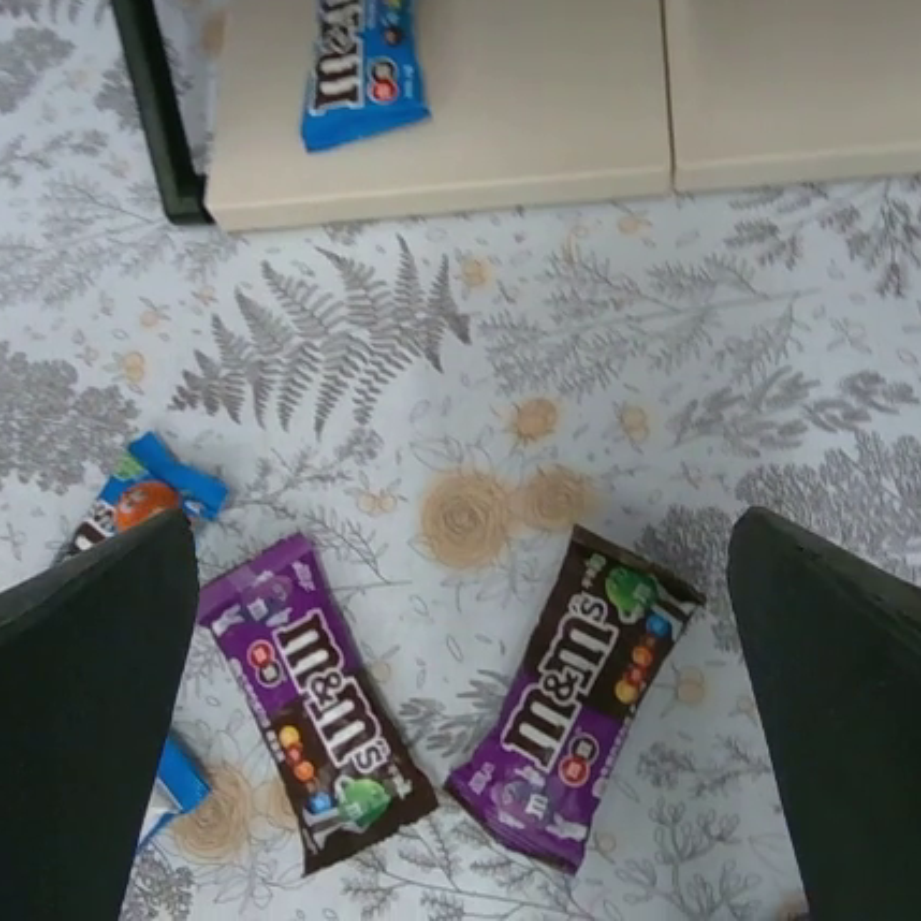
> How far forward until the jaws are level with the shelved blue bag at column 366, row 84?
About 32.3 centimeters.
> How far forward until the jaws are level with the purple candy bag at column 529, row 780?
About 4.4 centimeters.
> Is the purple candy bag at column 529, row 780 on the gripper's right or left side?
Right, as far as I can tell.
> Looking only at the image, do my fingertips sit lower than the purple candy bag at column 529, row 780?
No.
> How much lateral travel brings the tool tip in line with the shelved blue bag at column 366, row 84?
Maybe 4.7 centimeters left.
